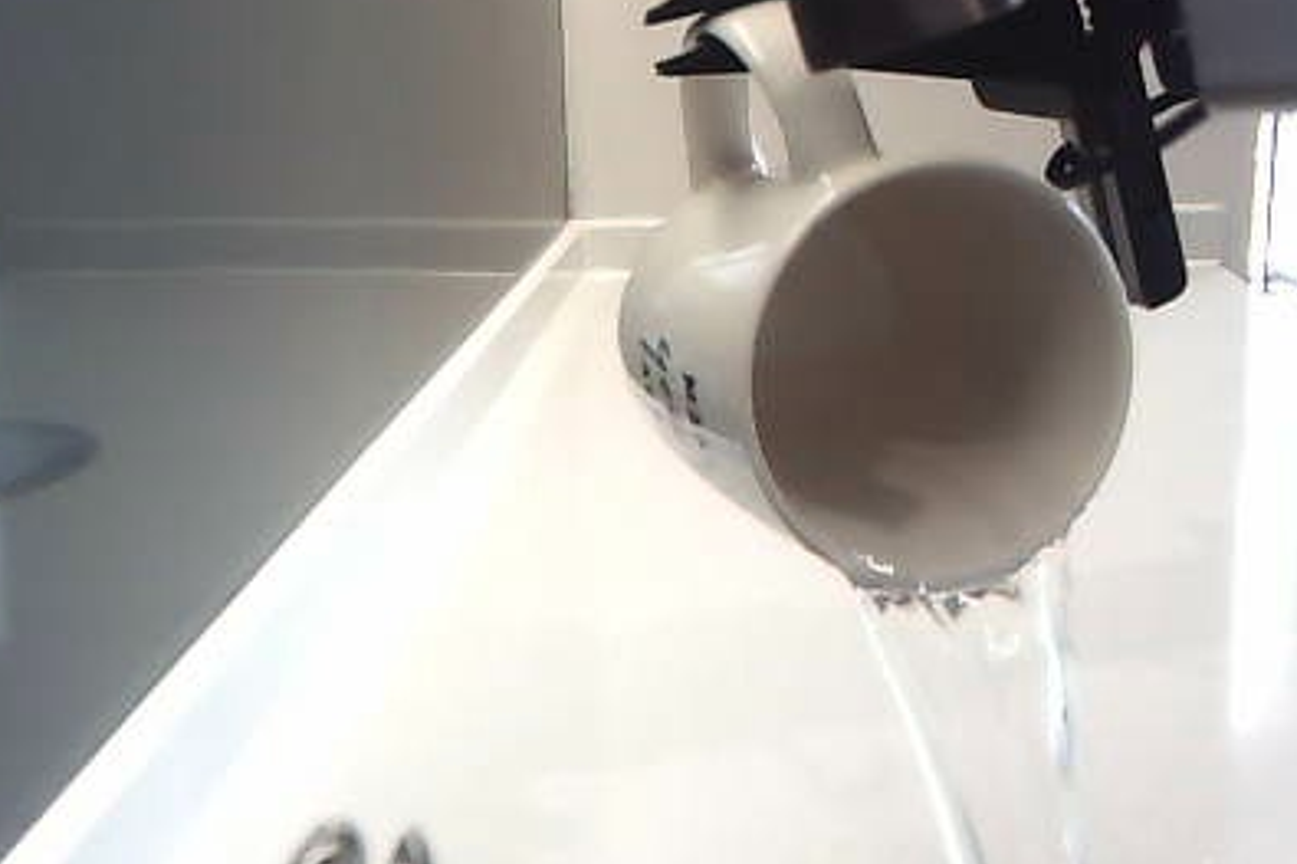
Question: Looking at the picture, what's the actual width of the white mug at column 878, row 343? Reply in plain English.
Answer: In reality, the white mug at column 878, row 343 is 106 millimeters wide.

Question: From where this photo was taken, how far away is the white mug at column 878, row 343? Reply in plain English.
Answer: The distance from the camera to the white mug at column 878, row 343 is 335 millimeters.

